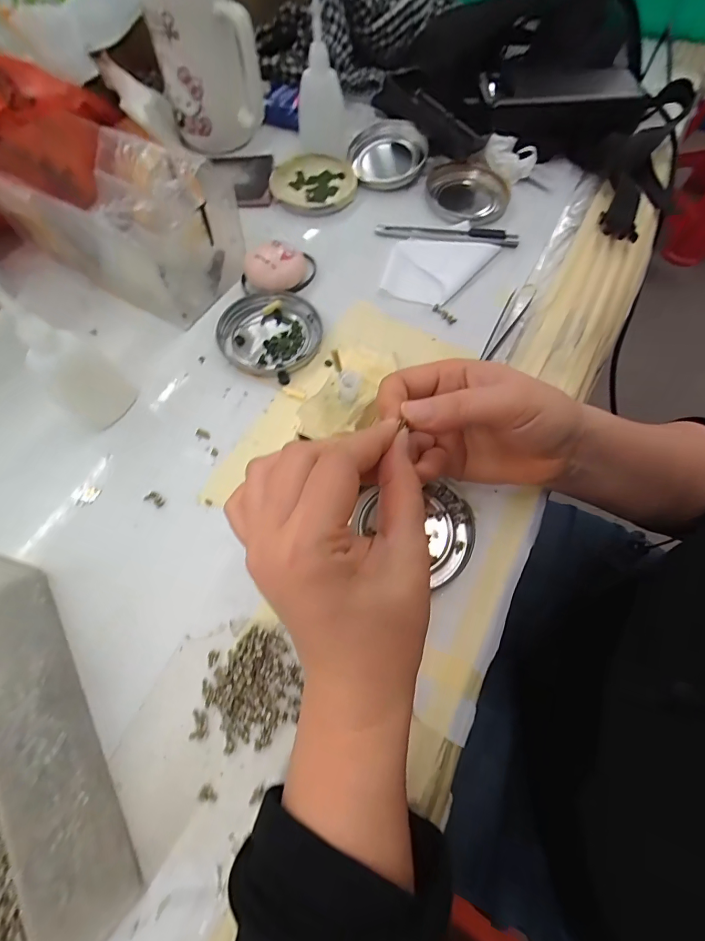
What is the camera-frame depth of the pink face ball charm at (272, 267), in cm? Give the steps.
Edges: (243, 267), (308, 267)
Actual size across the line of sight ~ 5.3 cm
Size in the image = 308 - 243 = 65 px
Focal length ~ 410 px
Depth = focal length * actual size / size in the image = 410 * 5.3 / 65 = 33.4 cm
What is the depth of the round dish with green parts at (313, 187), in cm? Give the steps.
Edges: (269, 184), (357, 184)
Actual size across the line of sight ~ 8.5 cm
Size in the image = 357 - 269 = 88 px
Depth = focal length * actual size / size in the image = 410 * 8.5 / 88 = 39.6 cm
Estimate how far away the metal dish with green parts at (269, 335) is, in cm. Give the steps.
Edges: (215, 335), (322, 335)
Actual size across the line of sight ~ 8.3 cm
Size in the image = 322 - 215 = 107 px
Depth = focal length * actual size / size in the image = 410 * 8.3 / 107 = 31.8 cm
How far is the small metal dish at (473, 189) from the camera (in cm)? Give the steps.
Edges: (425, 193), (510, 193)
Actual size across the line of sight ~ 8.2 cm
Size in the image = 510 - 425 = 85 px
Depth = focal length * actual size / size in the image = 410 * 8.2 / 85 = 39.6 cm
